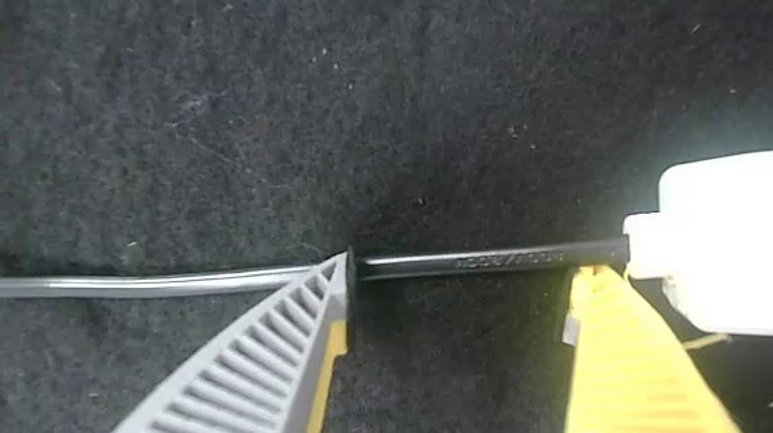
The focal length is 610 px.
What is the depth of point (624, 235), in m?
0.117
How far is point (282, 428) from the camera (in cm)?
7.7
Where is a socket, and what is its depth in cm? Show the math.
Location: (761, 238)
Edges: (742, 155), (742, 334)
Apparent span = 334 - 155 = 179 px
Real span ~ 3.0 cm
Depth = focal length * real span / apparent span = 610 * 3.0 / 179 = 10.2 cm
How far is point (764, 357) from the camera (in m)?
0.120
